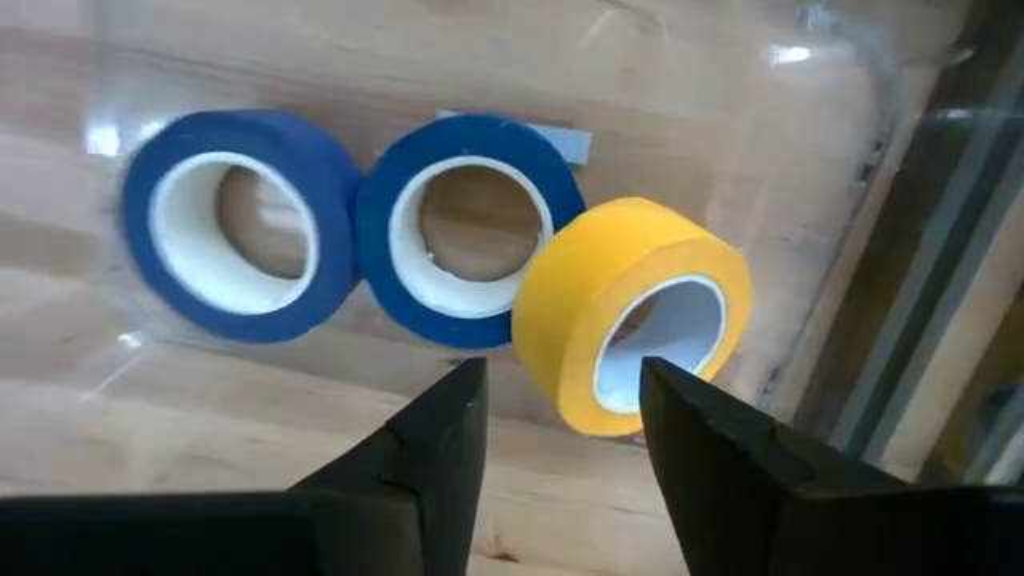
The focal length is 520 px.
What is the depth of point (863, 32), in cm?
14.8
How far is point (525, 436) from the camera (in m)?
0.196
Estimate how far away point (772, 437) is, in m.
0.071
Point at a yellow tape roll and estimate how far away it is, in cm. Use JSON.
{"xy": [631, 255], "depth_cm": 12.1}
